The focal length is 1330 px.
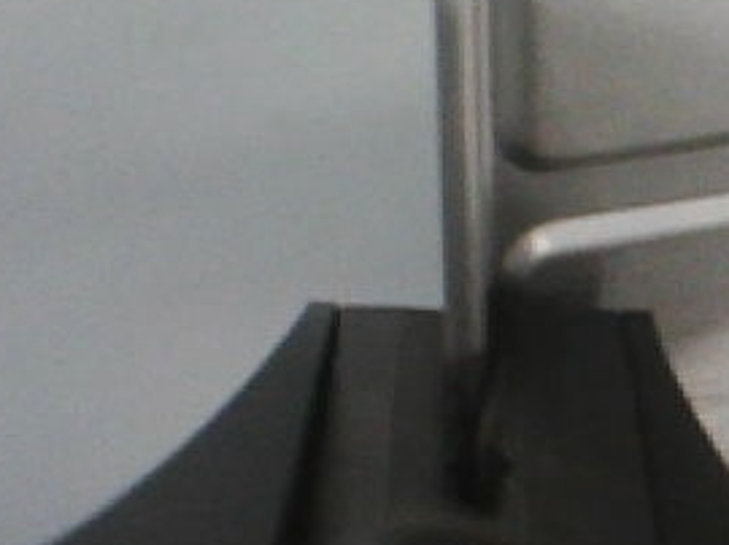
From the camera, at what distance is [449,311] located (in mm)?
115

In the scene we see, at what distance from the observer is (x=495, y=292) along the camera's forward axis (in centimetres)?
11.6

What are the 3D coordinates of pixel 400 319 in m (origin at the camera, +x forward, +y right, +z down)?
(0.117, 0.003, 0.004)

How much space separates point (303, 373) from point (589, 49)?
0.039 meters

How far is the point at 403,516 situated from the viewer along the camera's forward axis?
0.092m

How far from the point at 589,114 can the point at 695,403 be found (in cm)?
3.6

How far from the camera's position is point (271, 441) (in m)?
0.095

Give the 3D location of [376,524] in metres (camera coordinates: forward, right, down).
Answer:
(0.091, 0.001, 0.016)

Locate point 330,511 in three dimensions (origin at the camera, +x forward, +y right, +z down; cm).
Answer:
(9.3, -0.2, 1.6)

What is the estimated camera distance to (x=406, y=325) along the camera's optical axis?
116 mm

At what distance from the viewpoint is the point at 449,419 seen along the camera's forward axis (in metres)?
0.104

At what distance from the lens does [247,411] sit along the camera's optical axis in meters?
0.100

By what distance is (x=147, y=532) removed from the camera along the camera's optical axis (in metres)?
0.083

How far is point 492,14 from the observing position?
4.48 inches
